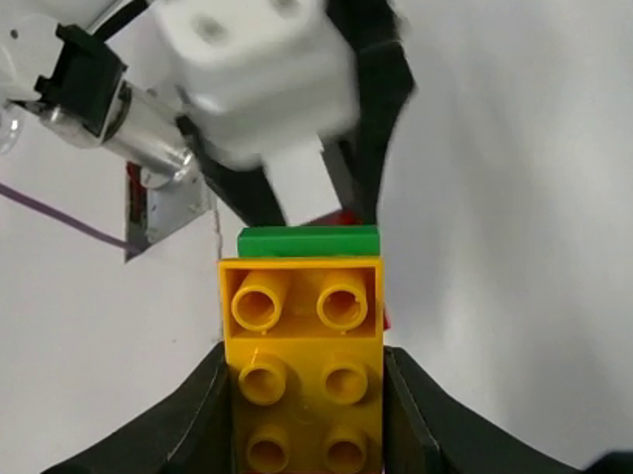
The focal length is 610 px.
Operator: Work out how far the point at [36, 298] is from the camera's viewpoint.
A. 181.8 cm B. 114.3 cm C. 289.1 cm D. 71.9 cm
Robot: D
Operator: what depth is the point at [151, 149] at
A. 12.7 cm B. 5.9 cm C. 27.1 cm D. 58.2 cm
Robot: D
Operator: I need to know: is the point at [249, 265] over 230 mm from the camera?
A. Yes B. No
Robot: B
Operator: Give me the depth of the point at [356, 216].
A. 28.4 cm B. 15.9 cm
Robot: A
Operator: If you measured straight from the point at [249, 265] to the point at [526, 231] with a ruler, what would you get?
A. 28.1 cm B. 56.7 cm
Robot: A
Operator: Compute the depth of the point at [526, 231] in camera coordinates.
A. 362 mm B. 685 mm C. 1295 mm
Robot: A
